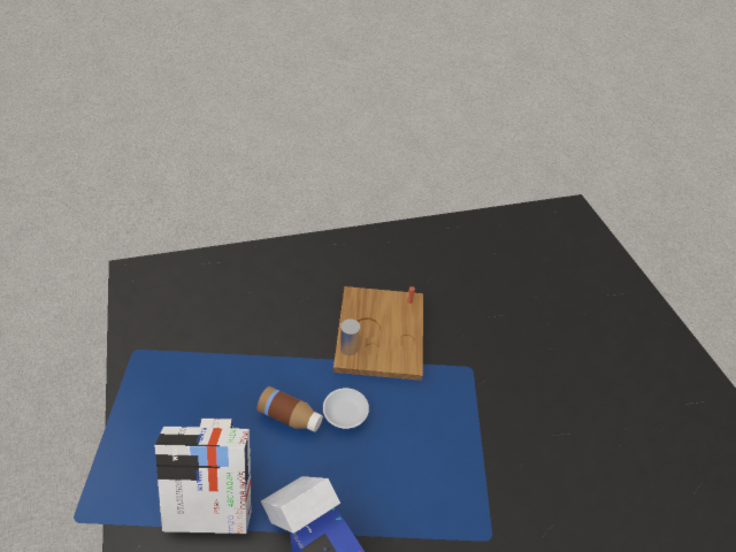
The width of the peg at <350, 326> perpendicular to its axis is 0.035 meters.
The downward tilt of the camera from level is 46 deg.
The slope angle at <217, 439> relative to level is 26 deg.
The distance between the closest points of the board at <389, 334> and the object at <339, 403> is 0.043 meters.
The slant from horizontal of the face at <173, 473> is 64 deg.
